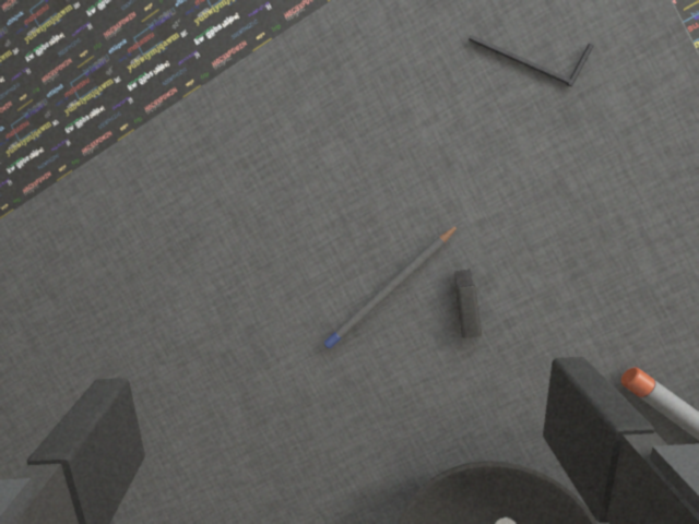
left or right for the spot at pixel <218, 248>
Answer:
left
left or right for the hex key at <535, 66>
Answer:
right
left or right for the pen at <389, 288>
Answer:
right
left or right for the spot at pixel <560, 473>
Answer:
right
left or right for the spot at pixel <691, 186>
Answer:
right
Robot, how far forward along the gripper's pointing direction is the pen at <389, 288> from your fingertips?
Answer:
approximately 22.9cm
